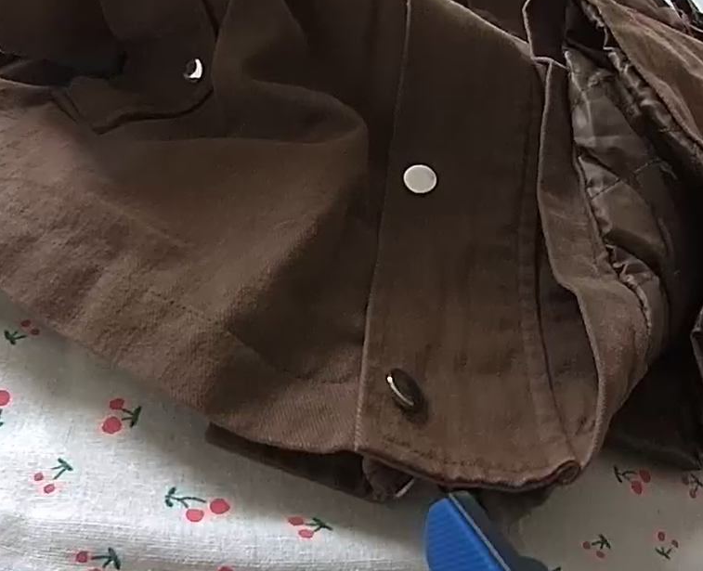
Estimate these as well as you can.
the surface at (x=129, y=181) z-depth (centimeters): 20.4
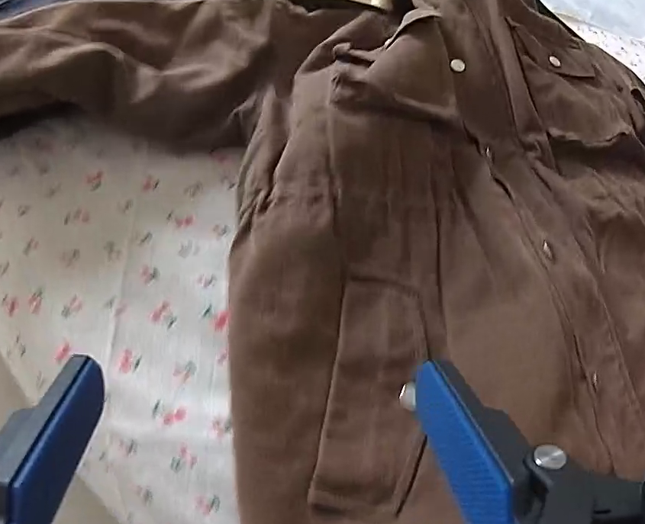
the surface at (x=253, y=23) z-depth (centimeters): 39.5
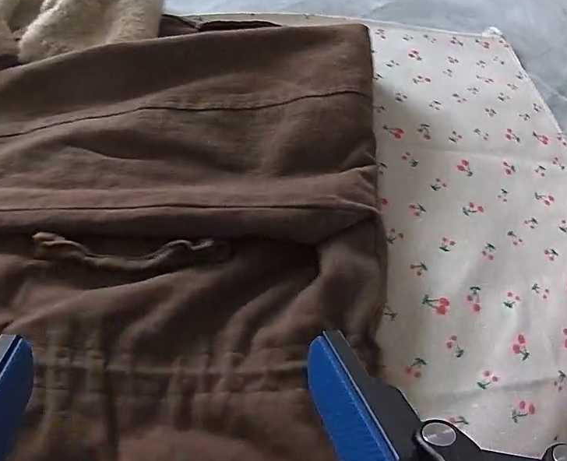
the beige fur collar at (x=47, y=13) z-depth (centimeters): 35.4
